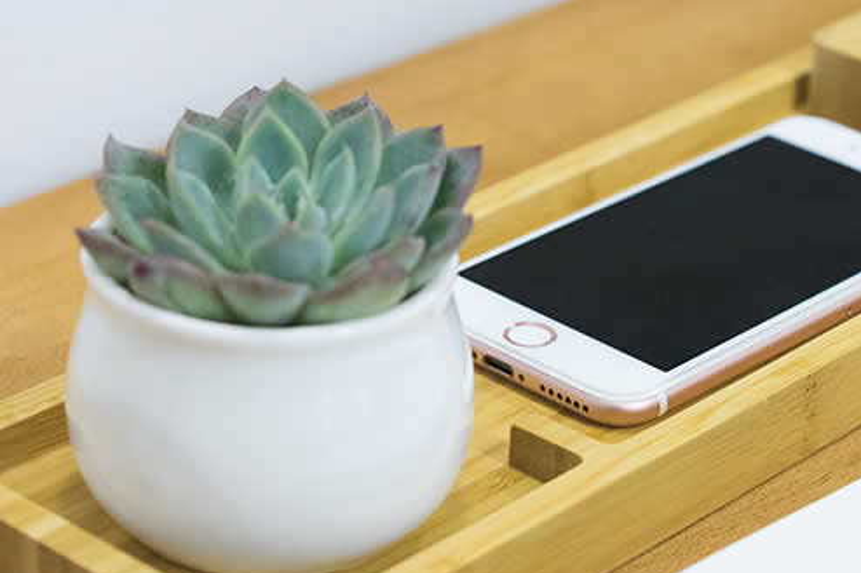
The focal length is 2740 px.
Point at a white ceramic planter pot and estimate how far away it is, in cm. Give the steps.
Position in the image: (269, 427)
Endpoints: (70, 424), (467, 431)
Span in the image = √((467 − 70)² + (431 − 424)²) = 397 px
Physical span ≈ 7.9 cm
Distance = focal length × physical span / span in the image = 2740 × 7.9 / 397 = 54.5 cm
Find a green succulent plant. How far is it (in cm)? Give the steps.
Position in the image: (283, 211)
Endpoints: (77, 232), (467, 197)
Span in the image = √((467 − 77)² + (232 − 197)²) = 392 px
Physical span ≈ 7.8 cm
Distance = focal length × physical span / span in the image = 2740 × 7.8 / 392 = 54.5 cm
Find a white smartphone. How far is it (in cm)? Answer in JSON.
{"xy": [718, 269], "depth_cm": 66.5}
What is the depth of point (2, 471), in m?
0.599
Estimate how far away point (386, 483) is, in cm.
55.3
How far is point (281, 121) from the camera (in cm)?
55.6
